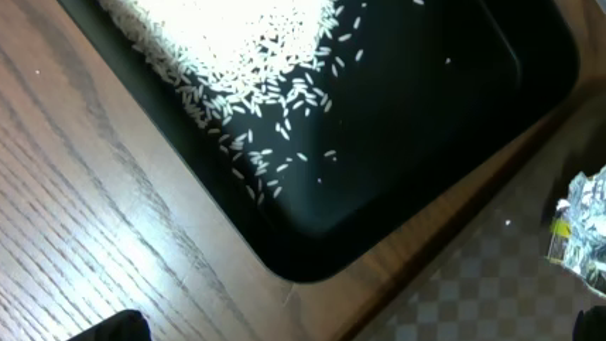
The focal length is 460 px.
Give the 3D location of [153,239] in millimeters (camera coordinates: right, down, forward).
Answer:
(-76, 36, 248)

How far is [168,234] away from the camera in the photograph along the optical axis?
9.78 inches

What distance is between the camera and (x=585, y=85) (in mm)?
253

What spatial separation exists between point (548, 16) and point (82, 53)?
0.230m

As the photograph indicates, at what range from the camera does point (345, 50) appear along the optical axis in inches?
9.48

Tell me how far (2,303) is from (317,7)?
0.713 ft

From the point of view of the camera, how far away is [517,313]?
259 millimetres

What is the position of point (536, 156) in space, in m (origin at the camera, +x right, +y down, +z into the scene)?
(0.135, -0.008, 0.252)

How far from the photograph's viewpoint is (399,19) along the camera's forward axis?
0.790 ft

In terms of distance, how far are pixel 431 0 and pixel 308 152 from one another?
0.105 meters

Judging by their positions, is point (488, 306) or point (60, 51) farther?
point (488, 306)

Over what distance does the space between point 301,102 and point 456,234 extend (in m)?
0.115

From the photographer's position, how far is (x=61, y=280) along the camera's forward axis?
24.8cm

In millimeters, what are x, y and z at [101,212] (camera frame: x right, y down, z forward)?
(-101, 21, 246)

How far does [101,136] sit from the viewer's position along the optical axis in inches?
9.53

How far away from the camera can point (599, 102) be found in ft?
0.825

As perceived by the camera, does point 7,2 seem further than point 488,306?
No

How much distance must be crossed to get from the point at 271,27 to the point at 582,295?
9.45 inches

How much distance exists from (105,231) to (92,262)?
0.017 metres

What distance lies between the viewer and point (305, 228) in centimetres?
24.9
